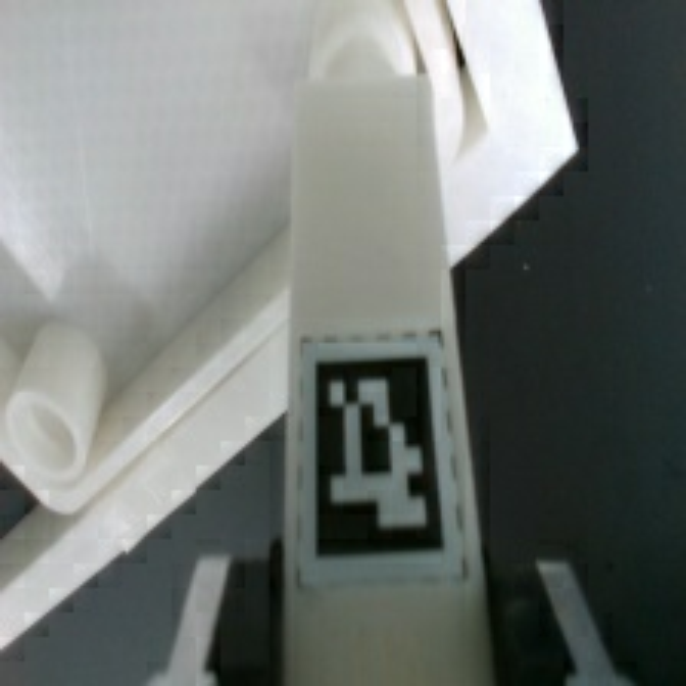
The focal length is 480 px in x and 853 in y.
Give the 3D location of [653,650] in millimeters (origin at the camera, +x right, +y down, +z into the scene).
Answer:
(195, 113, 309)

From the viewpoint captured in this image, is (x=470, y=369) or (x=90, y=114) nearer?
(x=90, y=114)

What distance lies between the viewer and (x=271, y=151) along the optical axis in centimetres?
18.1

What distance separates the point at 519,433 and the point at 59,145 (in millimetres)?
211

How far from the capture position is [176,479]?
21.7cm

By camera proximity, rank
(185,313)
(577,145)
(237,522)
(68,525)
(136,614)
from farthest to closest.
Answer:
1. (136,614)
2. (237,522)
3. (68,525)
4. (185,313)
5. (577,145)

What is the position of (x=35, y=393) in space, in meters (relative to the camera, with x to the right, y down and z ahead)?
(-0.129, 0.013, 0.200)

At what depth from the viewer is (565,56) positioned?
16.5cm

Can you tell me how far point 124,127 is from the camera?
0.180 m

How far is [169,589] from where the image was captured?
30.2 centimetres

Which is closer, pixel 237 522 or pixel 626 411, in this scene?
pixel 626 411

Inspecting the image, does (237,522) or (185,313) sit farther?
(237,522)

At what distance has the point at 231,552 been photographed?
0.935ft

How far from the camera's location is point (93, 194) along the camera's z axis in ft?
0.629

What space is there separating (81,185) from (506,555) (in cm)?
23.7

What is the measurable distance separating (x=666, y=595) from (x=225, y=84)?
0.954ft

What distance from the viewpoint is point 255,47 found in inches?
6.53

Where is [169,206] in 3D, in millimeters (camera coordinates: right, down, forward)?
(-71, -29, 192)

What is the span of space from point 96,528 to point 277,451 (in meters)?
0.088

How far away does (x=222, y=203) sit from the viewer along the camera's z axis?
19.0 cm

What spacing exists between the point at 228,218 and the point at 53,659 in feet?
0.886

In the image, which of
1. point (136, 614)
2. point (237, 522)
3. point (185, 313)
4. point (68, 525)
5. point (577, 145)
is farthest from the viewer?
point (136, 614)

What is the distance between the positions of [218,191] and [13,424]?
0.108 meters
